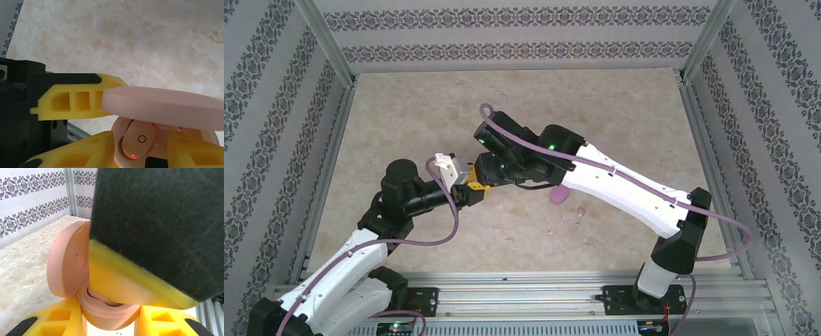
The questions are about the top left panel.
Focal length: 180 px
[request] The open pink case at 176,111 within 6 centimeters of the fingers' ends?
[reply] Yes
